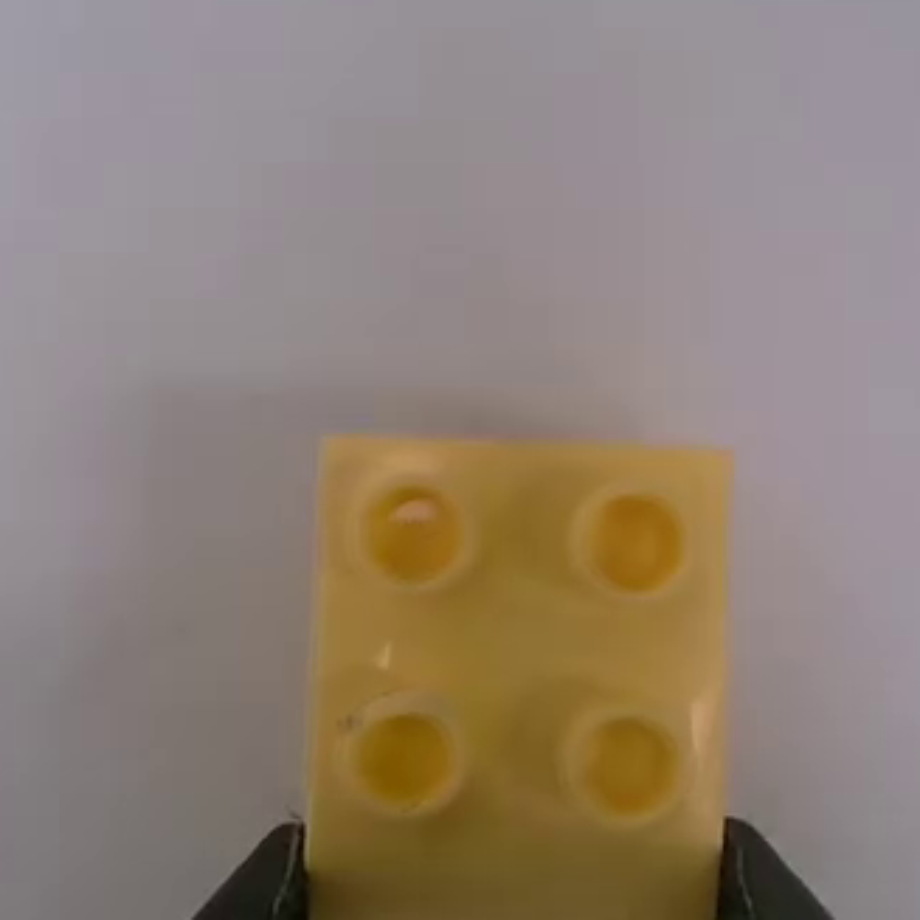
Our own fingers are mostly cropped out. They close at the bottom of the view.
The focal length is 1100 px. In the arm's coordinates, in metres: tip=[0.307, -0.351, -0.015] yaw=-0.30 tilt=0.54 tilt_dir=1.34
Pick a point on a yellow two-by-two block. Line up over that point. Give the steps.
Yellow two-by-two block: pixel (519, 718)
Spot straight below the gripper: (493, 887)
Offset right in the image ≈ 0.003 m
Offset up in the image ≈ 0.015 m
Image right, in the arm's axes = (cos(yaw), sin(yaw)) = (cos(-0.30), sin(-0.30)) = (0.955, -0.296)
Image up, in the arm's axes = (-sin(yaw), cos(yaw)) = (0.296, 0.955)
Move = offset right × image right + offset up × image up = 0.003 × (0.955, -0.296) + 0.015 × (0.296, 0.955) = (0.007, 0.013) m
Goal = tip + move = (0.307, -0.351) + (0.007, 0.013) = (0.314, -0.338) m
Length of the move = √(0.007² + 0.013²) = 0.015 m
Lined up before moving (within 0.02 m)? 0.015 < 0.02, so yes
